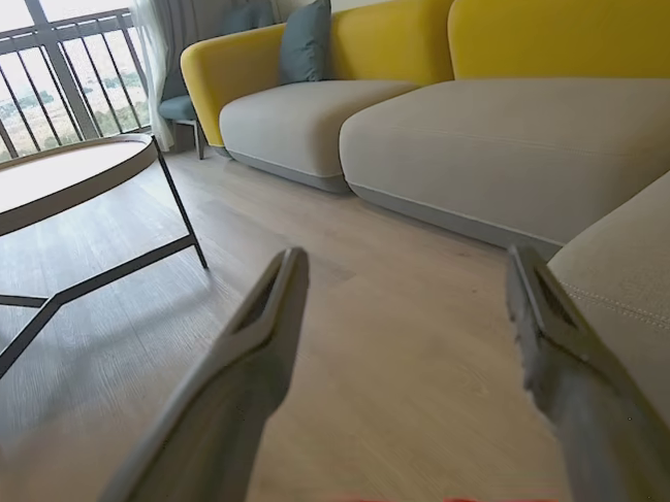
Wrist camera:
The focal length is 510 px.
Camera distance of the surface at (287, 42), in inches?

103.7 inches.

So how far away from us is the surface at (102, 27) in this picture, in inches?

125.8 inches.

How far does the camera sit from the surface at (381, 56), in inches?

84.3 inches.

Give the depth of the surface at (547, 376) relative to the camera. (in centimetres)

8.0 centimetres.

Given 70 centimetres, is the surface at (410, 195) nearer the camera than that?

No.

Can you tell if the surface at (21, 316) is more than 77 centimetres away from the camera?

Yes.

